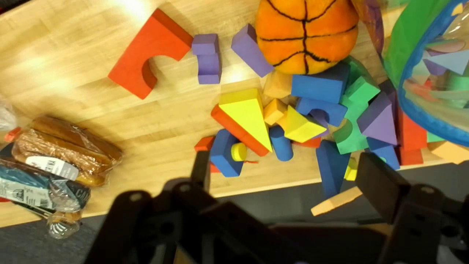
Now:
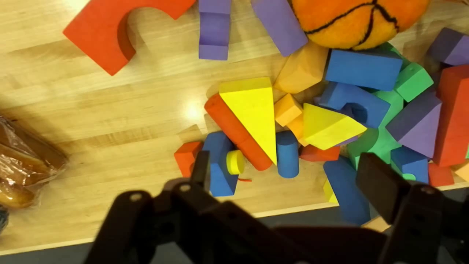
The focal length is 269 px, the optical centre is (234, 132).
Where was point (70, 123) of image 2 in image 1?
[121, 129]
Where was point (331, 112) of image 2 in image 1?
[300, 116]
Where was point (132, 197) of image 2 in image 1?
on the gripper
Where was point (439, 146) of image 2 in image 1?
[400, 135]
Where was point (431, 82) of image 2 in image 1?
[378, 90]
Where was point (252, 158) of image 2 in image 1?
[253, 148]
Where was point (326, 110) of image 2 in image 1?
[298, 114]
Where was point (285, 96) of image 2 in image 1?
[272, 101]
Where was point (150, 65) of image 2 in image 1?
[168, 87]
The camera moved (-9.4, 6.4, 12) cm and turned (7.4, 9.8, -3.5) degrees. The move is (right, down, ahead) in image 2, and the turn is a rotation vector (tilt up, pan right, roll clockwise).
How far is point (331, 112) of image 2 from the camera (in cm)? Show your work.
Match in image 1: (300, 116)
Lens distortion: small
With the camera's turn undone = (300, 116) rotated by (-7.4, -9.8, 3.5) degrees = (253, 153)
Parallax in x = 253 − 331 = -78 px
Pixels from centre = 253 − 234 = 19 px
Depth = (focal length × move right − pixels from centre × move ahead) ÷ parallax = (269 × (-9.4) − 19 × 12) ÷ (-78) = (-2528.6 − 228) ÷ (-78) = -2756.6 ÷ (-78) = 35.3 cm
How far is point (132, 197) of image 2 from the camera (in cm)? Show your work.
Match in image 1: it moves with the camera, so can't triangulate
Depth by eye ≈ 10.3 cm
